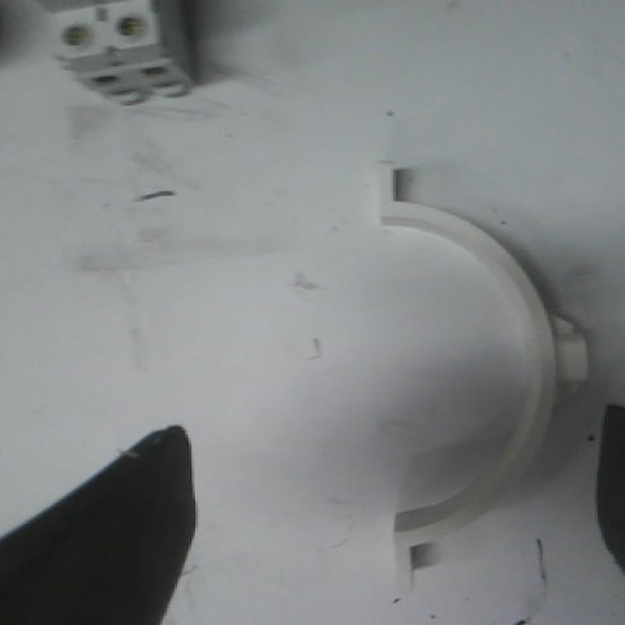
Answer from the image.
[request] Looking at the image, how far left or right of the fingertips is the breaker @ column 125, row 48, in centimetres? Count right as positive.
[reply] -9.1
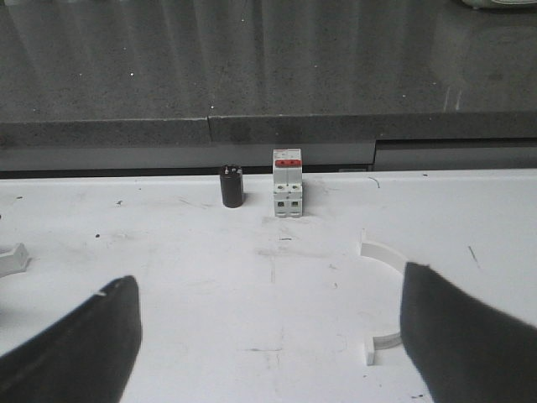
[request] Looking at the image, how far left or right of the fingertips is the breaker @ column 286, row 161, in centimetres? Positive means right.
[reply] 1.9
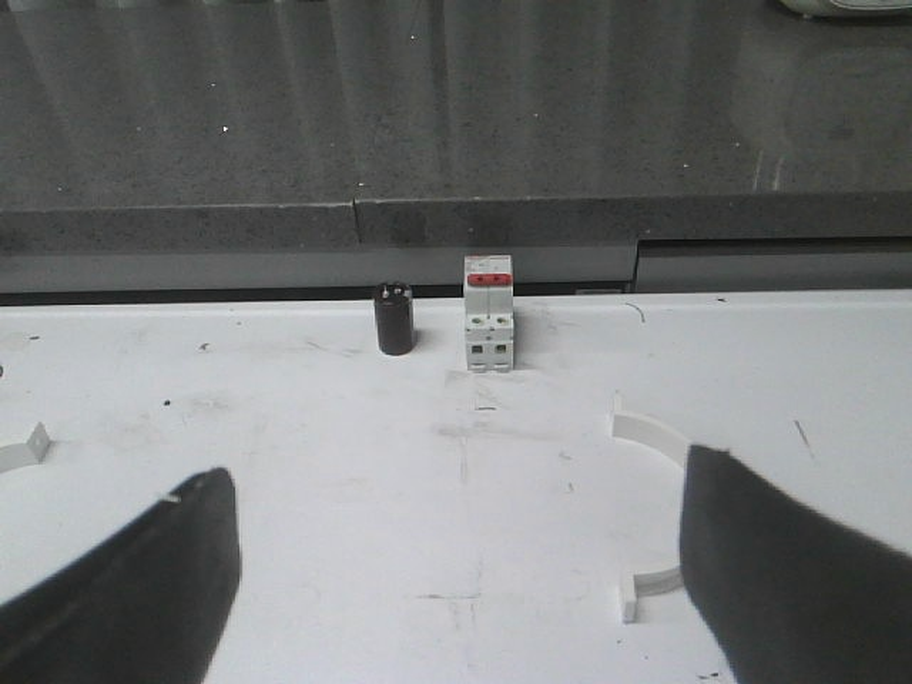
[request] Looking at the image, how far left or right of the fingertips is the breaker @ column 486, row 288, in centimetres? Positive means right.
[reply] 1.9
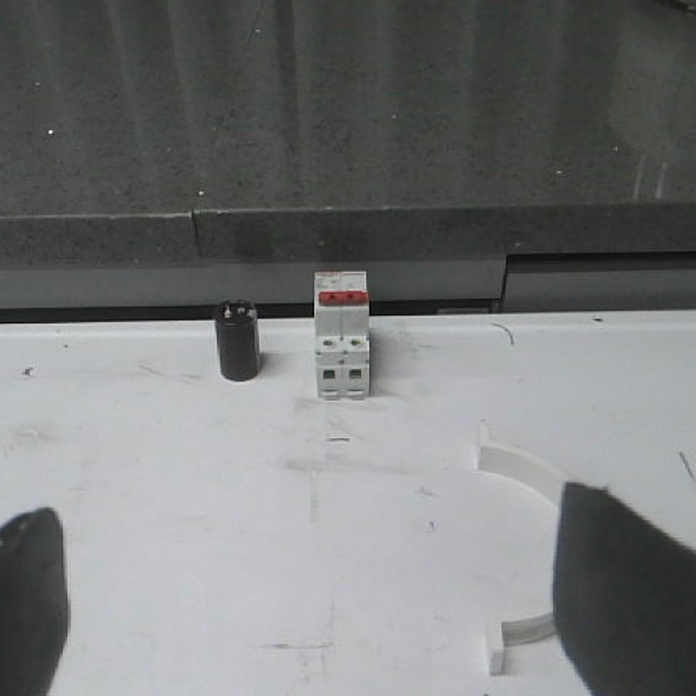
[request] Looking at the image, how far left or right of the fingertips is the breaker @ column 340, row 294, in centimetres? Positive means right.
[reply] 1.9
